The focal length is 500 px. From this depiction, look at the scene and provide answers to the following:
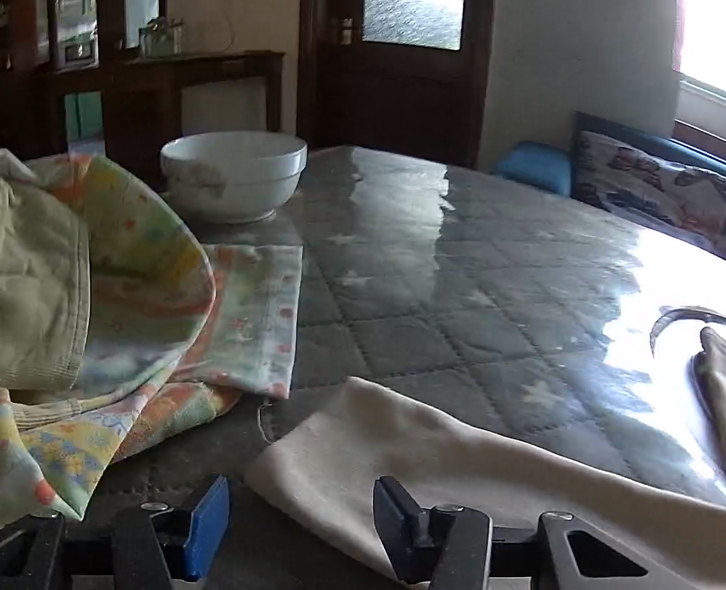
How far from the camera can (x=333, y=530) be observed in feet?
0.55

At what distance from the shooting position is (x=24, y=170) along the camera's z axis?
0.783ft

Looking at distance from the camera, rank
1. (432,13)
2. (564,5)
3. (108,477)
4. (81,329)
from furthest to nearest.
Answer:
(432,13), (564,5), (81,329), (108,477)

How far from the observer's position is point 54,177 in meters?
0.25

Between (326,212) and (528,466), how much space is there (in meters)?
0.33

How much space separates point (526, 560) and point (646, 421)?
210mm

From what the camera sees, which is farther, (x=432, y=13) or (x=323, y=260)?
(x=432, y=13)

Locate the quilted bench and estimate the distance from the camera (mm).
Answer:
[467,297], 346 mm

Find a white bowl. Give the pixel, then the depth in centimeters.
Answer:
(234, 176), 39.3 centimeters

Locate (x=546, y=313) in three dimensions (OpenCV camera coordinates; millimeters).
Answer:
(131, 10, 341)

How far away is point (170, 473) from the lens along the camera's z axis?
0.614 ft

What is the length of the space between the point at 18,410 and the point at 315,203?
0.37 meters

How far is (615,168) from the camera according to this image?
1568 millimetres

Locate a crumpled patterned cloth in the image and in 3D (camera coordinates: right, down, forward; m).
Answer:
[29, 351], at (-0.152, 0.022, 0.192)

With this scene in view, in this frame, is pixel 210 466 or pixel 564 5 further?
pixel 564 5

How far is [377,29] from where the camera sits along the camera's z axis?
2261mm

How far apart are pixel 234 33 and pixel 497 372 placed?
97.29 inches

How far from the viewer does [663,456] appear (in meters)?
0.22

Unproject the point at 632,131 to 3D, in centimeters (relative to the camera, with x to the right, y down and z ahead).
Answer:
(102.7, -64.4, 163.6)

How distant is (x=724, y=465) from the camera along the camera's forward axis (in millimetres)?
220
